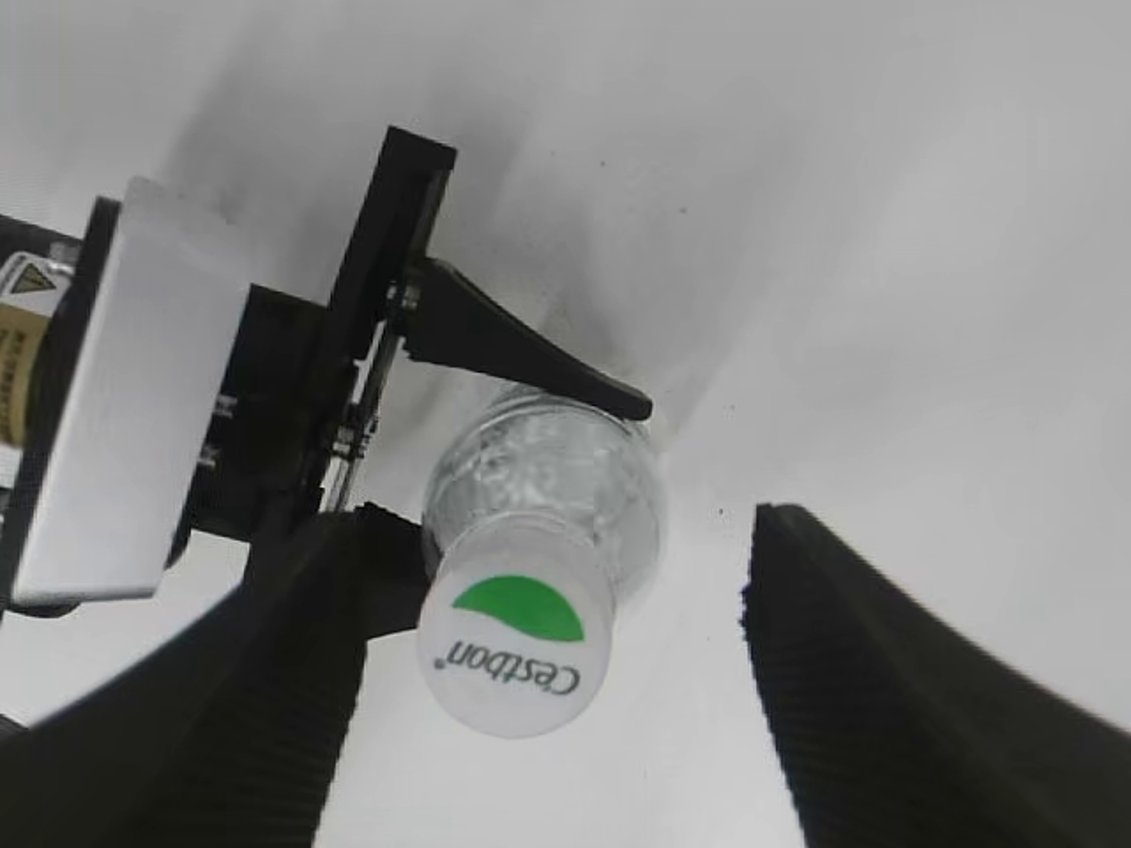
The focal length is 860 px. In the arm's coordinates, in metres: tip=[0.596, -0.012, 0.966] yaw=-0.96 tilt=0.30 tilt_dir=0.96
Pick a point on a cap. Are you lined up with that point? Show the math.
Cap: at (516, 629)
Where the gripper would land: (571, 529)
Gap right in the picture ≈ -0.008 m
Gap up in the picture ≈ -0.013 m
Picture right, in the arm's axes = (cos(yaw), sin(yaw)) = (cos(-0.96), sin(-0.96)) = (0.574, -0.819)
Picture up, in the arm's axes = (-sin(yaw), cos(yaw)) = (0.819, 0.574)
Move = gap right · picture right + gap up · picture up = -0.008 · (0.574, -0.819) + (-0.013) · (0.819, 0.574) = (-0.015, -0.001) m
Target = tip + move = (0.596, -0.012) + (-0.015, -0.001) = (0.581, -0.013) m
Distance to move = √((-0.015)² + (-0.001)²) = 0.015 m
Lined up (within 0.02 m)? 0.015 < 0.02, so yes
